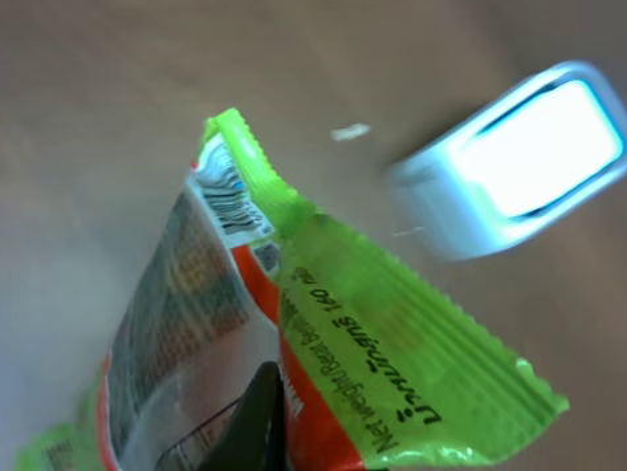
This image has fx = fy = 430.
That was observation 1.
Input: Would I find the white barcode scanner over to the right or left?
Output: right
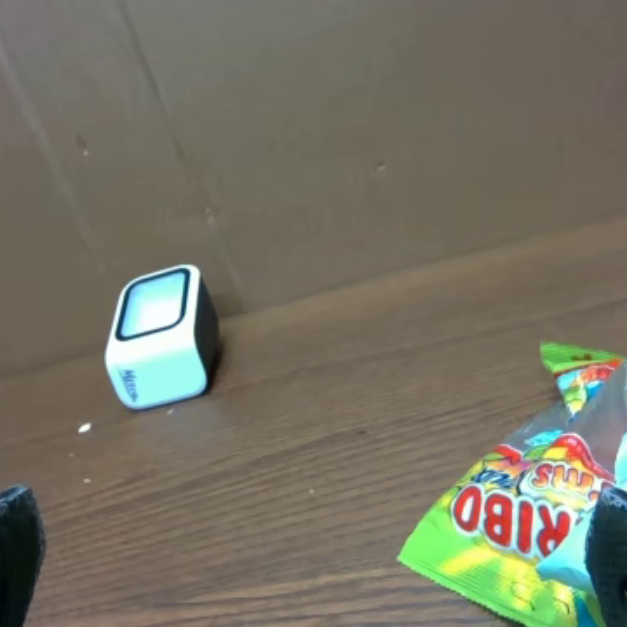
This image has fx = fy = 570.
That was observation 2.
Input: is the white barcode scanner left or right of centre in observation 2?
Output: left
